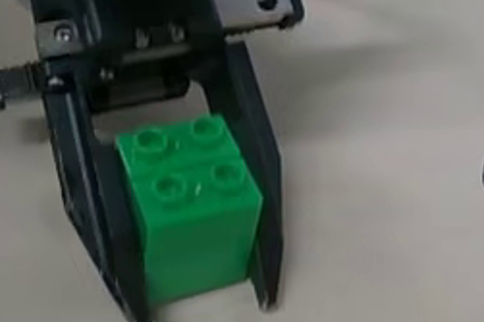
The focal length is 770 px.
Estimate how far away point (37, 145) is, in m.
0.24
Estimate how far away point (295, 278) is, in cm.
20.7
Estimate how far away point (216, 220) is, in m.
0.18
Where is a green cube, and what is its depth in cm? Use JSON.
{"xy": [197, 203], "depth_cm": 18.4}
